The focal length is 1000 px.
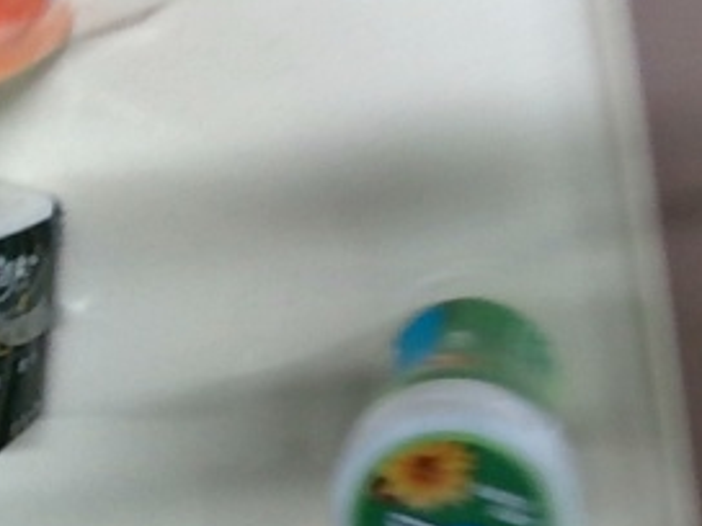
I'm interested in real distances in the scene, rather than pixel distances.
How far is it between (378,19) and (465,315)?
86 millimetres

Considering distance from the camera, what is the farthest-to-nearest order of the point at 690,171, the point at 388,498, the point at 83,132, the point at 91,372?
the point at 91,372 > the point at 83,132 > the point at 690,171 > the point at 388,498

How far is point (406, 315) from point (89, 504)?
0.12m

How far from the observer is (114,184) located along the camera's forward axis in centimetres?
30.2

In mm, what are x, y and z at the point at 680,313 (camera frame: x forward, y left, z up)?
(284, -97, -15)

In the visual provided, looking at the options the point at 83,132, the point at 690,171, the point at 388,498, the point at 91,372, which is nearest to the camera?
the point at 388,498

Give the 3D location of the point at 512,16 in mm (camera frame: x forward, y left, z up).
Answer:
(267, -44, 68)

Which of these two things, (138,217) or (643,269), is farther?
(138,217)

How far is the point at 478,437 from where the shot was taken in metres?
0.21

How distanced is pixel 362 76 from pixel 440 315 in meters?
0.07

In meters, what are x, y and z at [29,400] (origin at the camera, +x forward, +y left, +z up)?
(0.317, 0.096, -0.042)

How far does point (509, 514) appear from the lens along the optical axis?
0.22m

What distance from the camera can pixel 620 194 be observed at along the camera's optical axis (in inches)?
10.84

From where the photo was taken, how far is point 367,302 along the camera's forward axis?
29.8 centimetres

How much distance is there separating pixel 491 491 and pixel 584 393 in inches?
3.46

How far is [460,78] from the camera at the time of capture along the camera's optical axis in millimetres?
275

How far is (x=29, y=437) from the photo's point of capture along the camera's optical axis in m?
0.33

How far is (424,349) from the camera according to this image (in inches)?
10.45

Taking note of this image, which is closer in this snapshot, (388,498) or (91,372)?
(388,498)

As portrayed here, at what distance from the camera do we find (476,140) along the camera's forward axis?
0.28 metres

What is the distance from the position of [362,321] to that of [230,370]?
4.4 centimetres

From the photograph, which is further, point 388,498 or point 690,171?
point 690,171
